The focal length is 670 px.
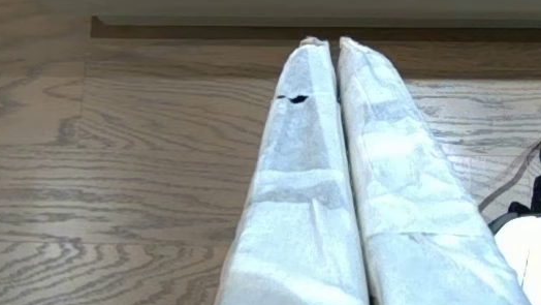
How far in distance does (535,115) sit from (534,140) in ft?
0.12

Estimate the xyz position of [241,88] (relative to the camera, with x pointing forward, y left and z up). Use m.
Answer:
(0.944, 0.042, 0.091)

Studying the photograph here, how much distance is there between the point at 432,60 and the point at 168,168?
397mm

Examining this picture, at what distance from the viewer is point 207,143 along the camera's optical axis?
93.1 centimetres

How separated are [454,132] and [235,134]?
0.30m

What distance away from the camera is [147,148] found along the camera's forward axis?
0.93 meters

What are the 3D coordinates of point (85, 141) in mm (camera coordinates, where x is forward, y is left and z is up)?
(933, 255, 17)

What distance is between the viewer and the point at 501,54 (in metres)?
0.95

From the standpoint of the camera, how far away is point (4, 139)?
93.4 cm

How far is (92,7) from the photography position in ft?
2.77

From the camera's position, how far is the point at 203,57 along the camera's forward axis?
37.53 inches

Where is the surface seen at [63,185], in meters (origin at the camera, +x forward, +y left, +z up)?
(0.922, 0.280, -0.043)

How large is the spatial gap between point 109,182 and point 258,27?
29.8 cm

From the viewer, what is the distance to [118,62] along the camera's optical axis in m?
0.95

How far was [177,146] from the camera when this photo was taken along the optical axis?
930 millimetres

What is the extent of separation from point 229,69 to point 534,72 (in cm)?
43.0

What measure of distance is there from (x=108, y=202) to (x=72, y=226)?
0.06m

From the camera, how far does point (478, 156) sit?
92.5cm
